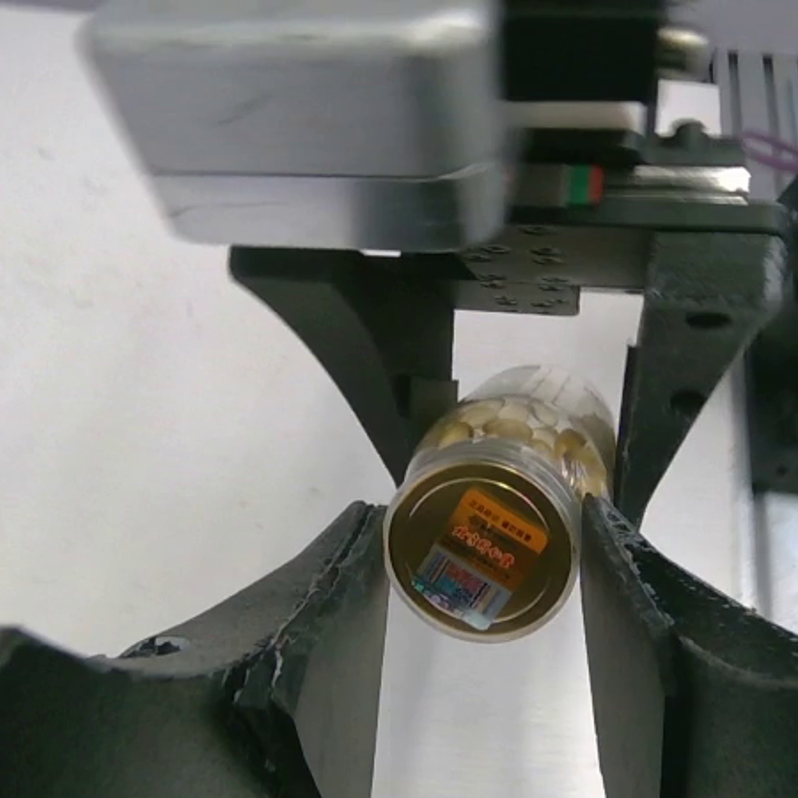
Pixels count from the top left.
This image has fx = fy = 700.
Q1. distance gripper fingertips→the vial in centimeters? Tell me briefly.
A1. The Euclidean distance from the gripper fingertips to the vial is 1.6 cm.

